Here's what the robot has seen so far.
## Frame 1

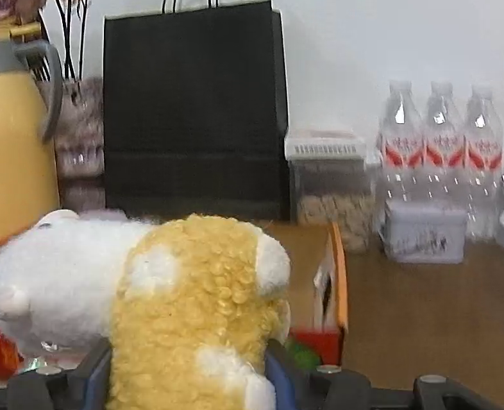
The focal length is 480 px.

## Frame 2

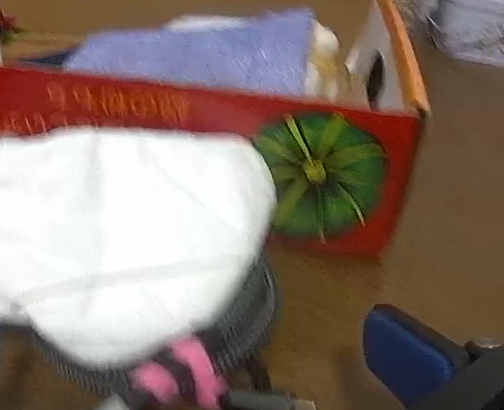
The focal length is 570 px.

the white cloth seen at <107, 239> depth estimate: 6.9in
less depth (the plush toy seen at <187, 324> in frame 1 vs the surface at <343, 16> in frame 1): The plush toy seen at <187, 324> in frame 1
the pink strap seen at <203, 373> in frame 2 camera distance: 6.4in
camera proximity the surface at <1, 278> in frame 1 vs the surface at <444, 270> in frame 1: The surface at <1, 278> in frame 1
